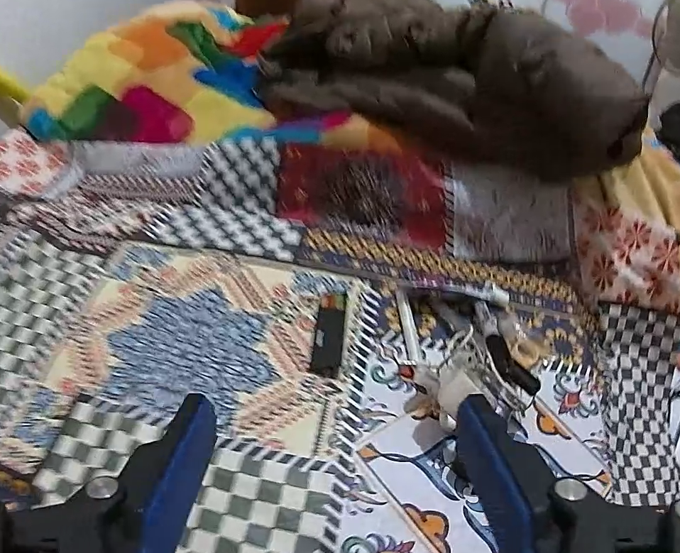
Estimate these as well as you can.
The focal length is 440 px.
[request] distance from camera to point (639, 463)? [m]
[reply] It's about 0.336 meters away.
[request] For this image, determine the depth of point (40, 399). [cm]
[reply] The depth is 25.7 centimeters.
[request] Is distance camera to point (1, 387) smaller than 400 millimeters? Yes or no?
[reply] Yes.
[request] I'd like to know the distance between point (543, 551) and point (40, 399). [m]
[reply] Estimated: 0.327 meters.
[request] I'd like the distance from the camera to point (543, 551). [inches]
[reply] Estimated at 2.4 inches.
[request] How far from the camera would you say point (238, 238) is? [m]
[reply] It's 0.408 meters away.
